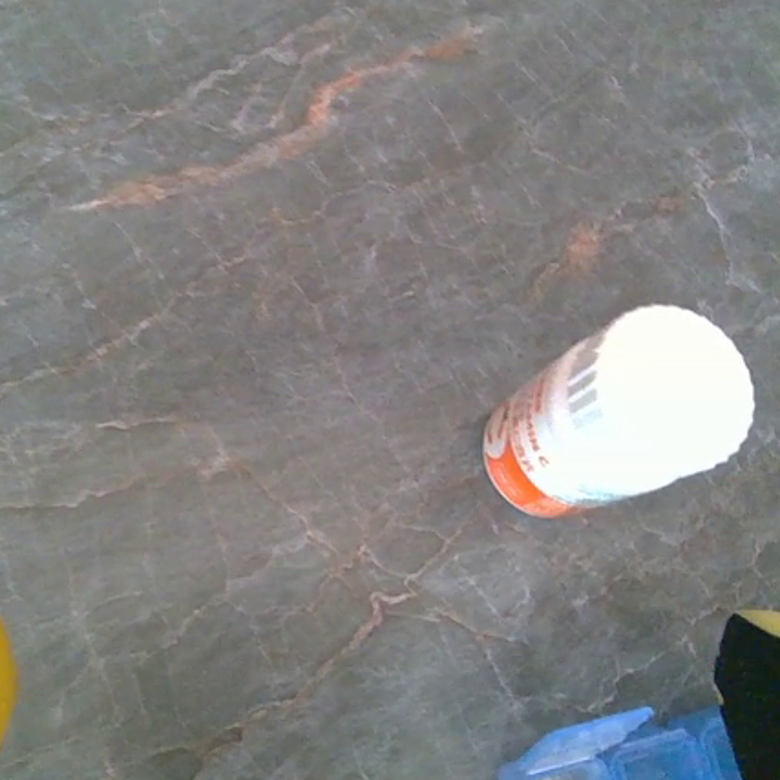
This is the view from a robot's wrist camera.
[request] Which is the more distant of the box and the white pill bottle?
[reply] The box.
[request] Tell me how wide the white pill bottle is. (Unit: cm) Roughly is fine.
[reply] 4 centimeters.
